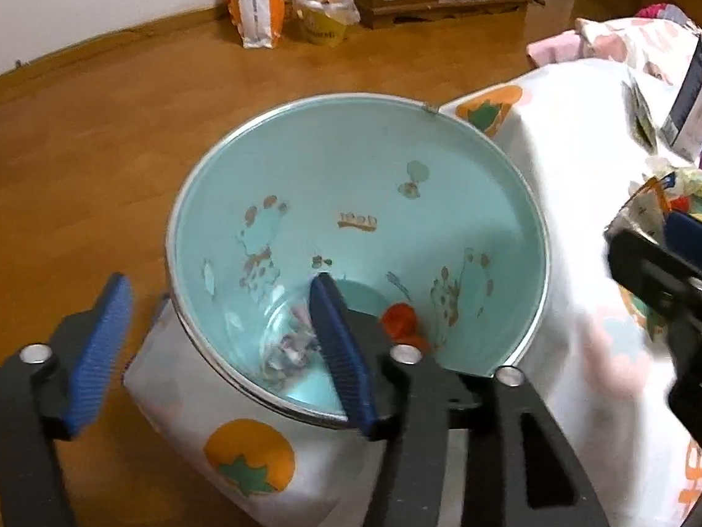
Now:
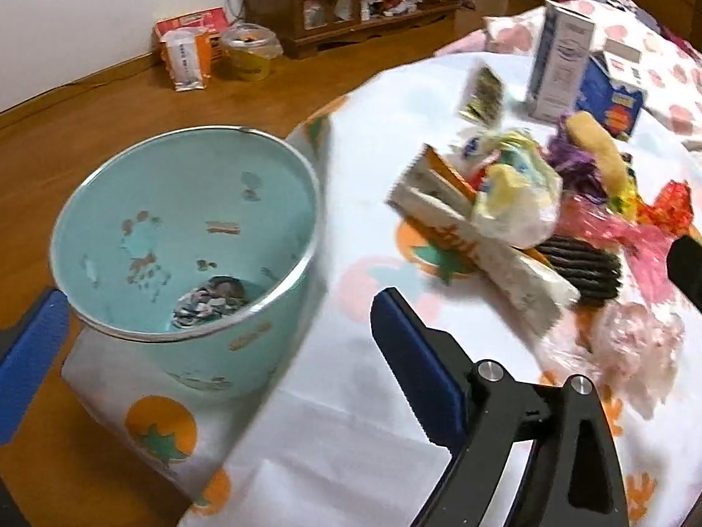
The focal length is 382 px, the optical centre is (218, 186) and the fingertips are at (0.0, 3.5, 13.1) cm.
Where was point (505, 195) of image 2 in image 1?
out of view
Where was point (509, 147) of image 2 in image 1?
out of view
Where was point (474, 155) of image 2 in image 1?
[670, 192]
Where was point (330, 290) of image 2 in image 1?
[570, 348]
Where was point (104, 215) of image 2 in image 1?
[228, 199]
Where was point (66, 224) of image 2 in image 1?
[187, 210]
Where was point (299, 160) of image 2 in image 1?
[505, 161]
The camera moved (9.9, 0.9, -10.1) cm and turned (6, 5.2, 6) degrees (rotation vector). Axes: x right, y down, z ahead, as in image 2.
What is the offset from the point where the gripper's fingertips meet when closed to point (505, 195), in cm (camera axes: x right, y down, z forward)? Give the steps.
Same point in image 1: out of view, so can't triangulate
Depth ≈ 16.1 cm
Right of the camera ≈ 15.3 cm
Down from the camera ≈ 0.5 cm
From the fingertips = (right, down, depth) - fingertips = (15.3, 0.5, 16.1) - (0.0, 3.5, 13.1) = (15.3, -3.0, 3.0) cm
Between the fingers? no
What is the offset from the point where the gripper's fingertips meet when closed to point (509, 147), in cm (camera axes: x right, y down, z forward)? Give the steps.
Same point in image 1: out of view, so can't triangulate
Depth ≈ 19.7 cm
Right of the camera ≈ 19.2 cm
Down from the camera ≈ -2.5 cm
From the fingertips = (right, down, depth) - fingertips = (19.2, -2.5, 19.7) - (0.0, 3.5, 13.1) = (19.2, -6.0, 6.6) cm
Between the fingers? no
